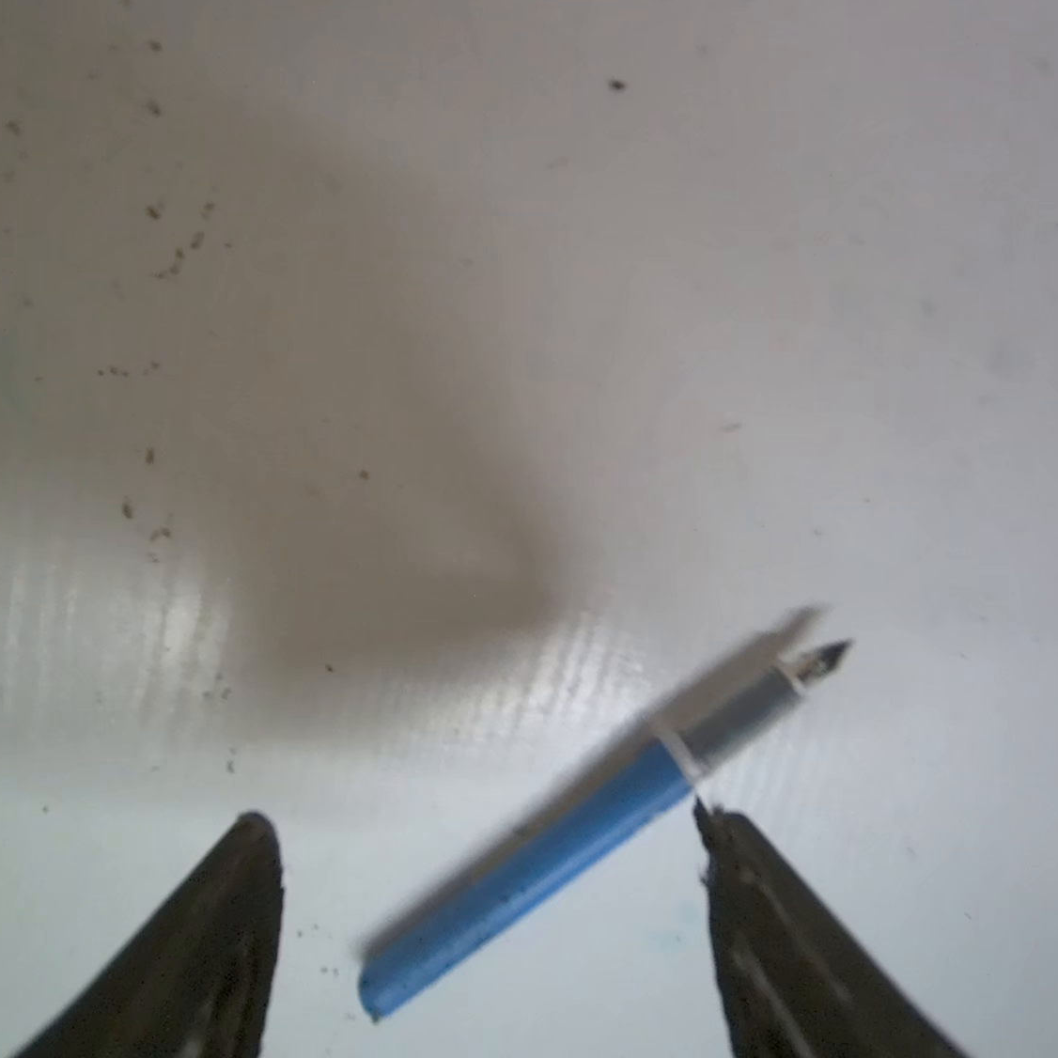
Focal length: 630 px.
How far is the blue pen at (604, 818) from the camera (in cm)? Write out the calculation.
True span ~ 12.4 cm
Edge pixels: (364, 1004), (829, 644)
Span in the image = sqrt((829 - 364)**2 + (1004 - 644)**2) = 588 px
Distance = focal length * true span / span in the image = 630 * 12.4 / 588 = 13.3 cm
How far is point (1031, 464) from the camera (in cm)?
14.2
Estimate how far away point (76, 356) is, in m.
0.102
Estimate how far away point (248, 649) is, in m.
0.118
